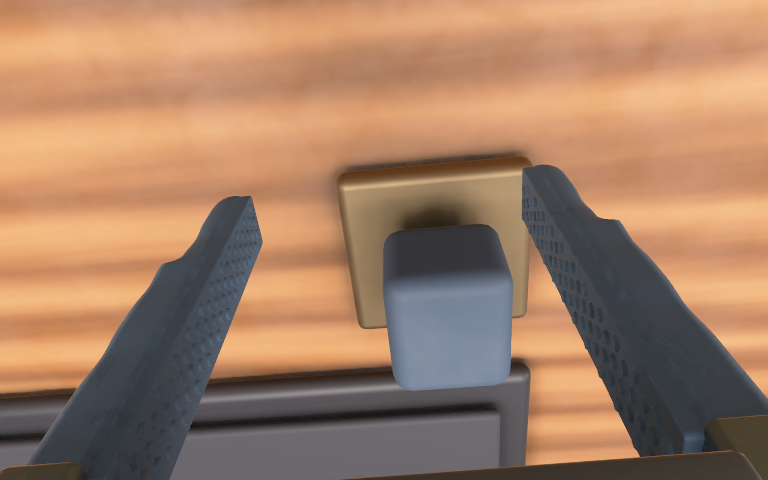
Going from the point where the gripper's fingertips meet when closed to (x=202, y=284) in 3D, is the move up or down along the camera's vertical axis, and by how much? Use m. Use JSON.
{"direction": "down", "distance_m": 0.020}

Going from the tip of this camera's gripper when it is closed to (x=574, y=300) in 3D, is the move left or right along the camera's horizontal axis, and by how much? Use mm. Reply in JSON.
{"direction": "right", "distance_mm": 40}

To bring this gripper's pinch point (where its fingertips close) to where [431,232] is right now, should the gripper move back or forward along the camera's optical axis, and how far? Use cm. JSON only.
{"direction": "forward", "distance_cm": 6.1}

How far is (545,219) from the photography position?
0.140m

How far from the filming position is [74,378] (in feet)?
1.091

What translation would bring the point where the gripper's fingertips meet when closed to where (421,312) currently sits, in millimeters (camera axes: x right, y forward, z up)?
(13, 38, -38)

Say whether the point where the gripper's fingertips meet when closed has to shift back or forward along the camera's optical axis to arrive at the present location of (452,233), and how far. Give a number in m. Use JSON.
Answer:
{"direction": "forward", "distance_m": 0.058}

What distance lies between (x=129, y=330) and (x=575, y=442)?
0.332m

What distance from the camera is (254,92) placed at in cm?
23.8

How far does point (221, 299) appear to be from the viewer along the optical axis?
0.432 feet

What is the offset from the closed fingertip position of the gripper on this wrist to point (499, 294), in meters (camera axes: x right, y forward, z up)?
(0.041, 0.034, -0.031)

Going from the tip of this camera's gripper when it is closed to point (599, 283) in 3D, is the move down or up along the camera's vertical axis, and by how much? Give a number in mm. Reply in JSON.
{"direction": "down", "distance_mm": 19}

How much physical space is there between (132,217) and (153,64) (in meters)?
0.080

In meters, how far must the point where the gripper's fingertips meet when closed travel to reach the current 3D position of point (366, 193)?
0.080

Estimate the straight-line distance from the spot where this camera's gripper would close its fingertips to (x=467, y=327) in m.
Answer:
0.068

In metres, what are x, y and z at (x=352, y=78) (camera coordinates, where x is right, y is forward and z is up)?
(-0.014, 0.235, 0.069)

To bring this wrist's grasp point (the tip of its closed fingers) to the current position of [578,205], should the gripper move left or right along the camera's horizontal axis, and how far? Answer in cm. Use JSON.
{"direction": "right", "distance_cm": 4.7}

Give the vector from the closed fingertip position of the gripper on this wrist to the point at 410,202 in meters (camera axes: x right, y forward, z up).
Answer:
(0.011, 0.081, 0.007)

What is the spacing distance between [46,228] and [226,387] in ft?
0.426

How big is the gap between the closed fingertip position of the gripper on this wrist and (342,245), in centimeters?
11.6
